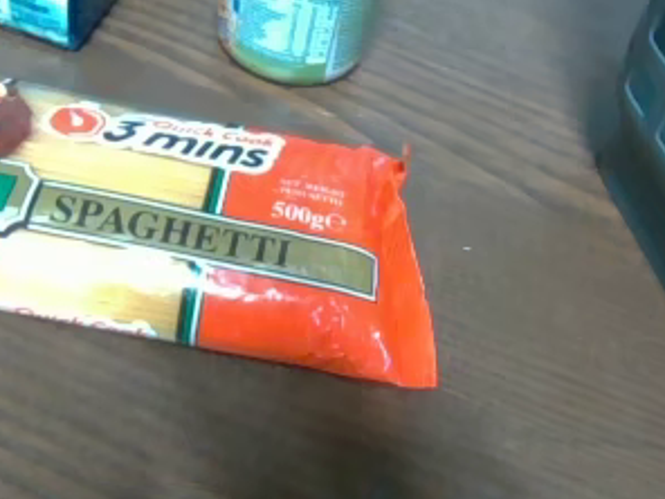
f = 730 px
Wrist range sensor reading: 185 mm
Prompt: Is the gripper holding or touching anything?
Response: No, nothing in view appears to be held or touched by a gripper.

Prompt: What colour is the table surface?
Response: Dark brown

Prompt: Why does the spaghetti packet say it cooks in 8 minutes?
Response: It doesn't; the packet says it cooks in 3 minutes.

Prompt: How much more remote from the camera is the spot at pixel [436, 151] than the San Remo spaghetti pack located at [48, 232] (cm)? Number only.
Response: 10.0

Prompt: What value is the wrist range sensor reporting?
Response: The wrist range sensor is reporting 185 mm.

